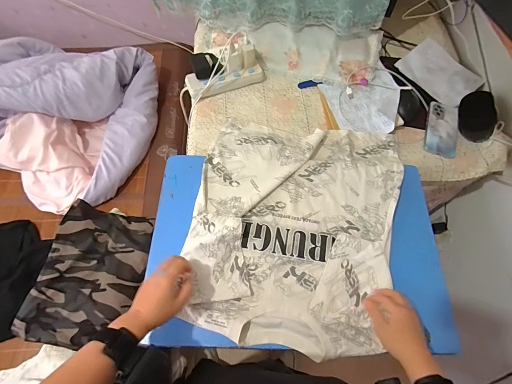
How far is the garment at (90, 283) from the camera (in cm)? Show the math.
Edges: (115, 213), (56, 346)
Physical span ≈ 36.0 cm
Span in pixels = √((115 − 56)² + (346 − 213)²) = 145 px
Focal length ≈ 280 px
Distance = focal length × physical span / span in pixels = 280 × 36.0 / 145 = 69.5 cm
